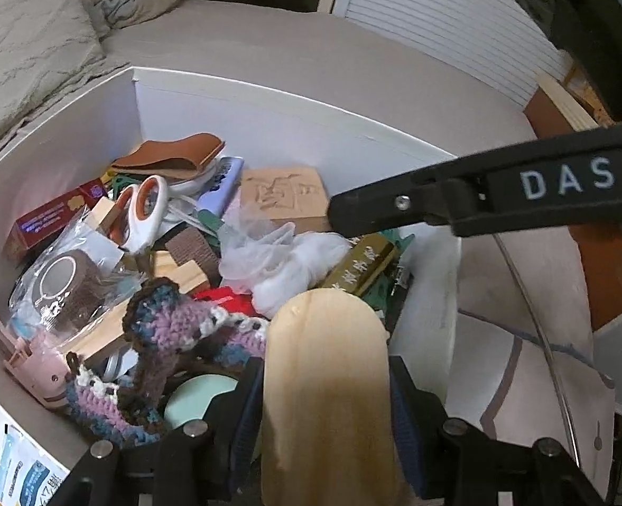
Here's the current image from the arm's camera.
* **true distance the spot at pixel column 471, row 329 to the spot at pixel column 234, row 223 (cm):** 20.6
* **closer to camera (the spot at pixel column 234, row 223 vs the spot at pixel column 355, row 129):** spot at pixel column 234, row 223
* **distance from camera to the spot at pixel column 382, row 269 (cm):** 20.0
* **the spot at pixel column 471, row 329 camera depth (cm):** 24.5
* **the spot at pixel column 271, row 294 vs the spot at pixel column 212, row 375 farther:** spot at pixel column 271, row 294
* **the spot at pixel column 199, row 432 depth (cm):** 7.0
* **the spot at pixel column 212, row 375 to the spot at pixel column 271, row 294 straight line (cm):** 5.4
